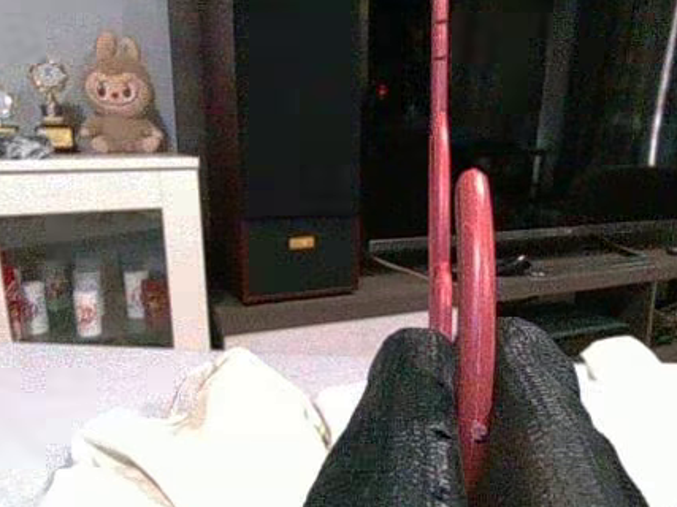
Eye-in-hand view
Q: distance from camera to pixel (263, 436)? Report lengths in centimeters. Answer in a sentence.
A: Pixel (263, 436) lies at roughly 38.8 centimeters from the camera.
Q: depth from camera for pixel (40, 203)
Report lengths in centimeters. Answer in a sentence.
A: The estimated depth of pixel (40, 203) from the camera is 104.3 centimeters.
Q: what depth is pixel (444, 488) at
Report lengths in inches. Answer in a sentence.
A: Relative to the camera, pixel (444, 488) sits at a depth of 2.3 inches.
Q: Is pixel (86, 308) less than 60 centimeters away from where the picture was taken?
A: Nope.
